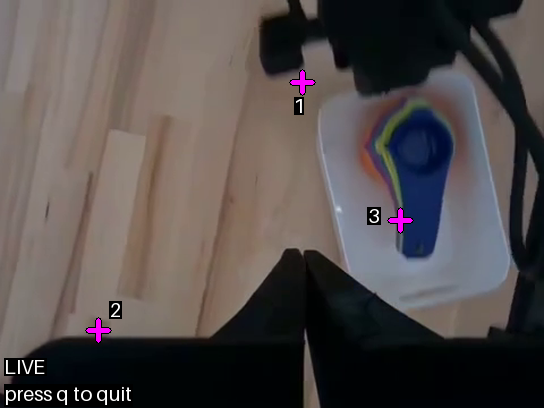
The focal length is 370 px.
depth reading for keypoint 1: 0.394 m.
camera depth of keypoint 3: 0.343 m.
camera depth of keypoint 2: 0.395 m.
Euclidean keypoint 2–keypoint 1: 0.345 m.
